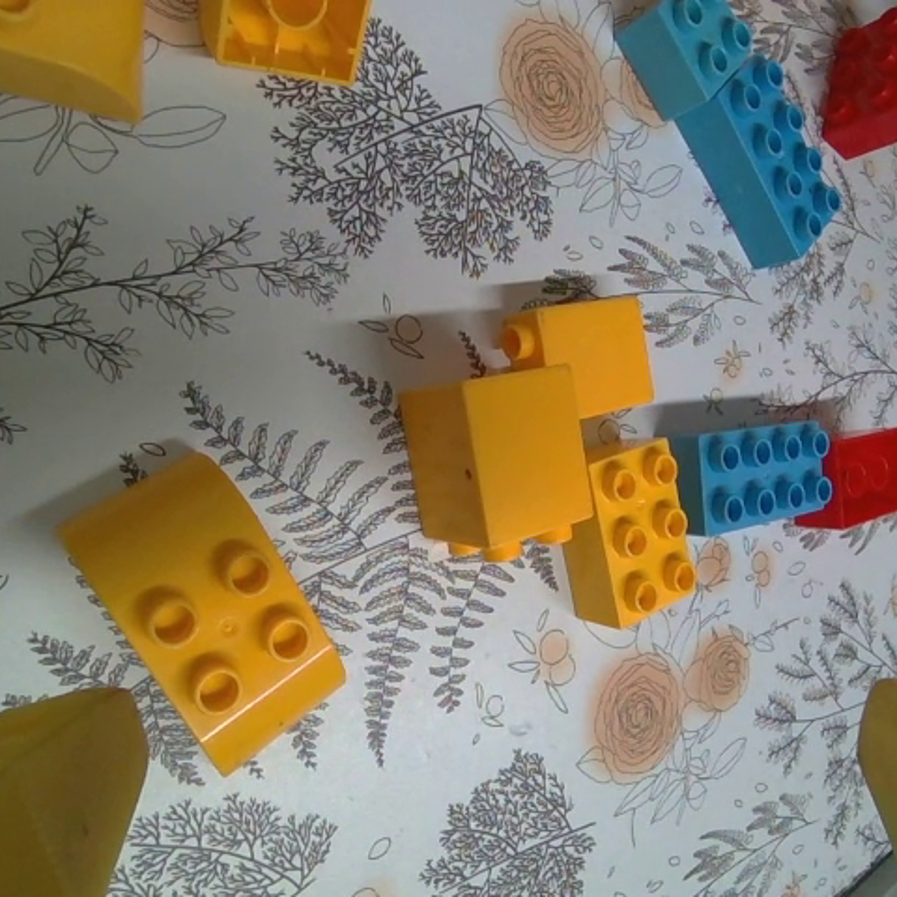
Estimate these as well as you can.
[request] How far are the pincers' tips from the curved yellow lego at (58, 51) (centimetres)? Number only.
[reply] 13.6
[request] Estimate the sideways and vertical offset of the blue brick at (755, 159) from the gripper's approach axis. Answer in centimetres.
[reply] 8.5 right, then 5.4 up
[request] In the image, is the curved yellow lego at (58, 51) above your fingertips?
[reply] Yes
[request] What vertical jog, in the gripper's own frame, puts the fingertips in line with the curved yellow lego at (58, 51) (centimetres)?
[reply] 8.0 up
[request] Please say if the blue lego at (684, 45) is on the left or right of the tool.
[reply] right
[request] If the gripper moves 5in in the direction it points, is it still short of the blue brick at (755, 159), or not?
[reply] Yes
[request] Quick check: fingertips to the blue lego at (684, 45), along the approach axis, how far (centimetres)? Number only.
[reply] 18.2
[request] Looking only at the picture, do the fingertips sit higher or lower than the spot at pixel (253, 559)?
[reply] Lower
